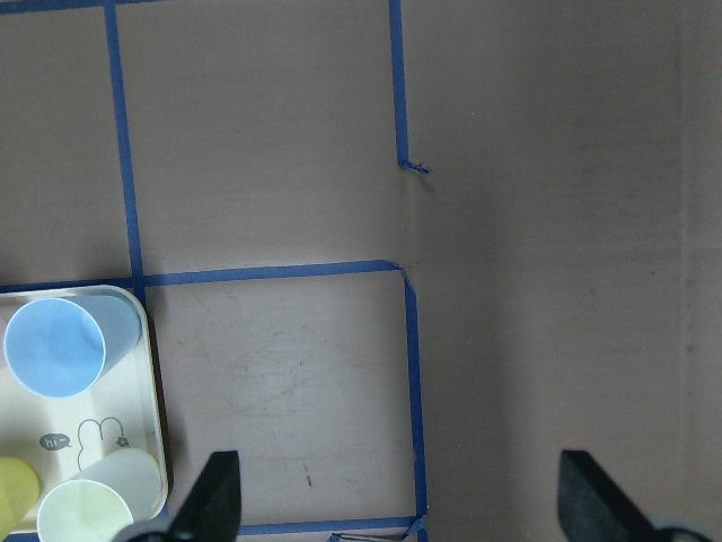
Operator: Tool tip moves 680 mm along its heading. Still short of the white IKEA cup near (94,513) afterwards?
Robot: no
Operator: On which side, left or right, of the fingers is the white IKEA cup near (94,513)?
Robot: Left.
Operator: As seen by the hand camera, should the hand move up or down to line up on the white IKEA cup near (94,513)?
Robot: Head down to aim at the white IKEA cup near (94,513).
